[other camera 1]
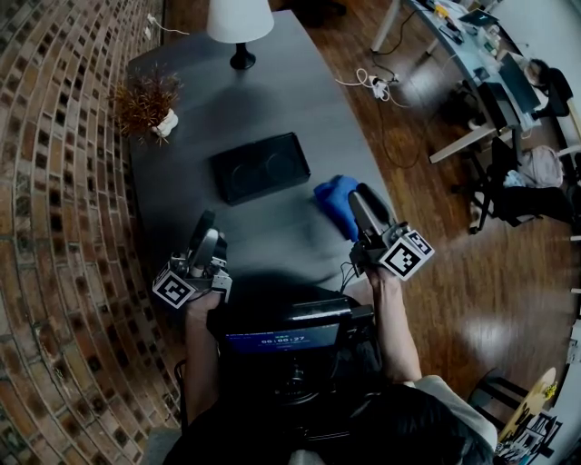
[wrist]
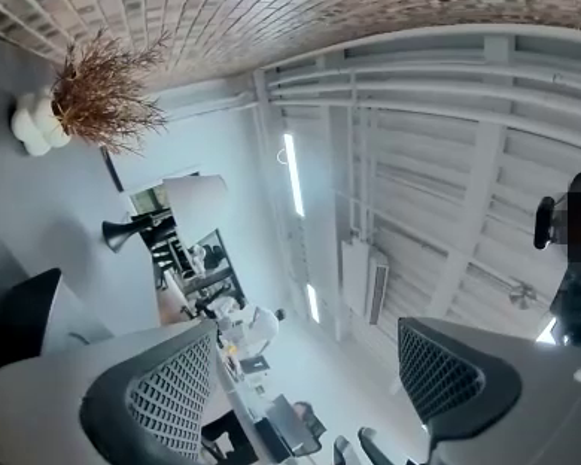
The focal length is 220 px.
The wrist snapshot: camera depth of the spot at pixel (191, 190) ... 0.6 metres.
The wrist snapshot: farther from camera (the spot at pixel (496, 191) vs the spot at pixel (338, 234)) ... The spot at pixel (338, 234).
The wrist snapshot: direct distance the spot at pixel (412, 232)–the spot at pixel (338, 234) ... 1.1 metres.
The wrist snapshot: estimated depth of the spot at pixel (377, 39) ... 1.2 metres.
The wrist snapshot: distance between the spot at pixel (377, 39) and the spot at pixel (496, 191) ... 1.5 metres.
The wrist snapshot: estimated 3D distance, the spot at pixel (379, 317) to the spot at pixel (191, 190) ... 3.7 metres.
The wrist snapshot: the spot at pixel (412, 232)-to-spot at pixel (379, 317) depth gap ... 1.2 metres.
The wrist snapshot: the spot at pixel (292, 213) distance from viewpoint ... 4.1 metres.
